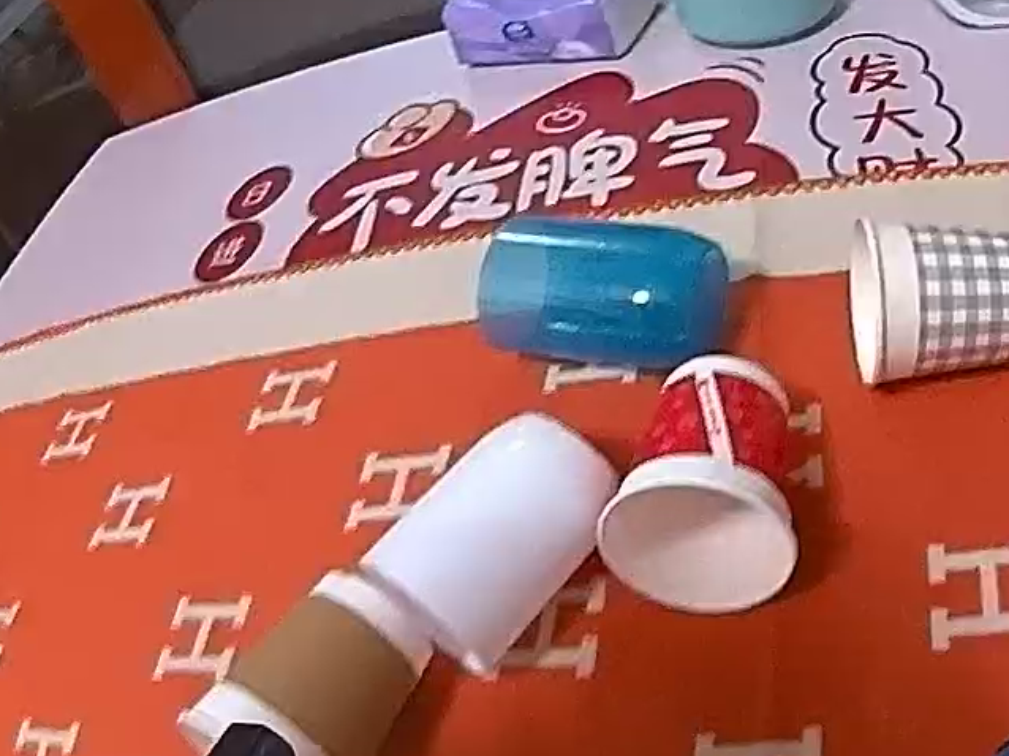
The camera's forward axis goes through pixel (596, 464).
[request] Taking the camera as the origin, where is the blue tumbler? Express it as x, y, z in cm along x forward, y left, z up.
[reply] (43.8, 1.8, 9.1)
